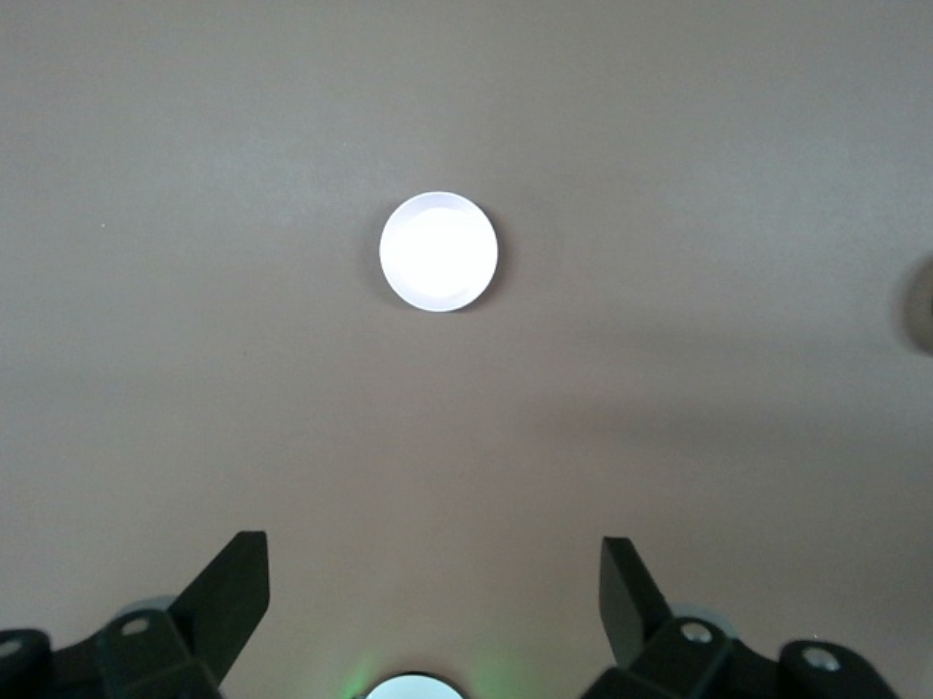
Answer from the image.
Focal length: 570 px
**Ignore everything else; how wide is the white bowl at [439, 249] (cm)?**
Around 12.5 centimeters

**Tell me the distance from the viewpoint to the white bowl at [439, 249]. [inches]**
Around 24.0 inches

